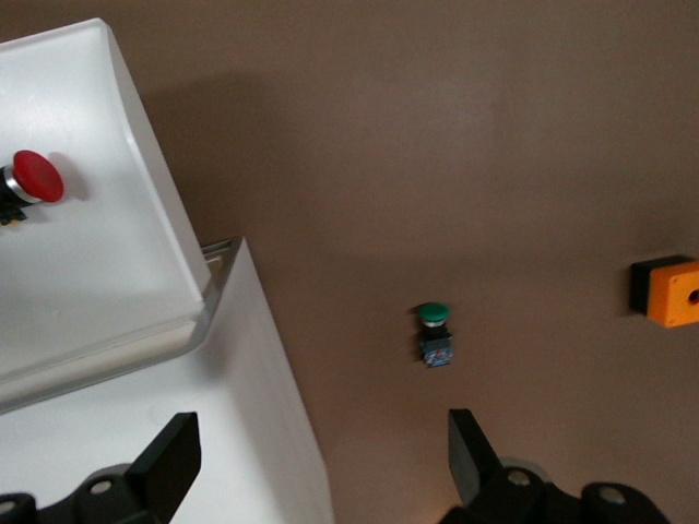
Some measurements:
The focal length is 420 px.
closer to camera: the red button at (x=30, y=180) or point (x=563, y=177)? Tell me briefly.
The red button at (x=30, y=180) is nearer the lens.
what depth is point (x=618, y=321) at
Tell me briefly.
Close to 61.2 cm.
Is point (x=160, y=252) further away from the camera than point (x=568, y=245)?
No.
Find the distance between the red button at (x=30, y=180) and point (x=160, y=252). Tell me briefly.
9.8 cm
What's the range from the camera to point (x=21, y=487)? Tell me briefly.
It's roughly 27.0 cm from the lens.
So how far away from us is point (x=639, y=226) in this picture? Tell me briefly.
Estimated at 57.3 cm.
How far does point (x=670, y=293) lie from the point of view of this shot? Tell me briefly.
About 53.6 cm.
